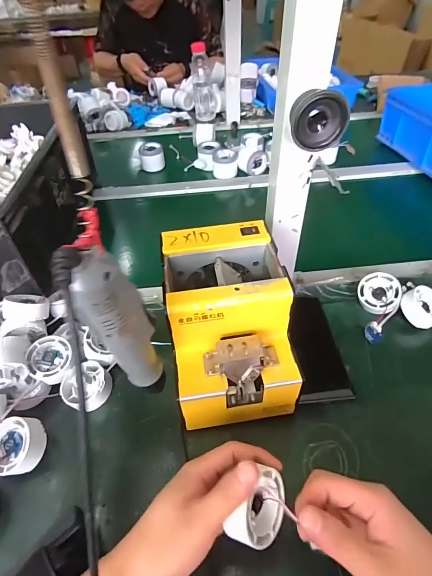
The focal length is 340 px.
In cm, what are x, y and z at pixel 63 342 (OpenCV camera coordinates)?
(-18.8, 6.8, 41.9)

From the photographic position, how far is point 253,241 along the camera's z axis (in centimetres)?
38.5

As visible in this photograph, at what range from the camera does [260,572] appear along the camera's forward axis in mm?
296

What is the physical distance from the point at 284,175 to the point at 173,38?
1287 millimetres

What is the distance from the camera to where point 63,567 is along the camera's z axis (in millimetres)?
241

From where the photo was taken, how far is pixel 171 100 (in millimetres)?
1137

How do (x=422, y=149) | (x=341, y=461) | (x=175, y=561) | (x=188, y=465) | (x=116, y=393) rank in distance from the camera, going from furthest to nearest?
(x=422, y=149)
(x=116, y=393)
(x=341, y=461)
(x=188, y=465)
(x=175, y=561)

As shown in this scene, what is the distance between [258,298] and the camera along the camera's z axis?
1.059ft

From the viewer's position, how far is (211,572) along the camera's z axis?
0.959ft

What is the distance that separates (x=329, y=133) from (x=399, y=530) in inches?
13.03

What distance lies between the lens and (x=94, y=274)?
0.20 m

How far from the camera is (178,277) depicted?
39.9 centimetres

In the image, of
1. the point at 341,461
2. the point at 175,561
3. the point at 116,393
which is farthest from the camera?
the point at 116,393

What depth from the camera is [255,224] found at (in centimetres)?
39.9

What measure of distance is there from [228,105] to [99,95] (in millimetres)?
418

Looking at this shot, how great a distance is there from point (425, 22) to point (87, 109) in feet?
6.76

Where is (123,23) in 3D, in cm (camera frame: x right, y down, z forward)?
(-36.0, -102.5, 131.9)

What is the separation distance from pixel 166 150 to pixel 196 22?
75.7 cm

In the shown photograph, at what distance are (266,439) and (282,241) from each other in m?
0.24

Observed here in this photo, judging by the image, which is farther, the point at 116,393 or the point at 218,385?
the point at 116,393

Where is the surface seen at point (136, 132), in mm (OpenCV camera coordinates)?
(-236, -465, 1016)

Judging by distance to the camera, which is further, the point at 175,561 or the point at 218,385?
the point at 218,385

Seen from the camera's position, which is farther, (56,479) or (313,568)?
(56,479)
